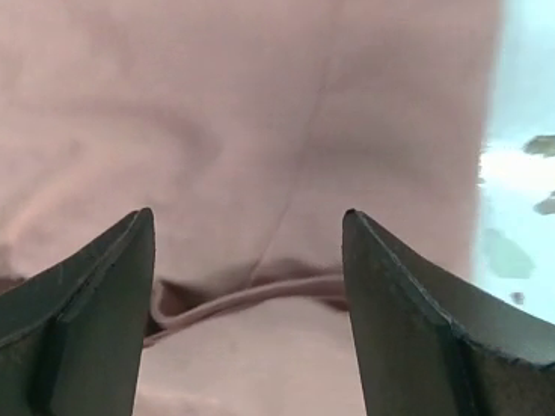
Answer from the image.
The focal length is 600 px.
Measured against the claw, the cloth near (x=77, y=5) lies left.
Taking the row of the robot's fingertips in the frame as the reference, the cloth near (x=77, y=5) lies above it.
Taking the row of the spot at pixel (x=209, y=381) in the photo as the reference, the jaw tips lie above it.
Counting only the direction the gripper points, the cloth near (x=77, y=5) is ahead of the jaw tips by 3.1 inches.
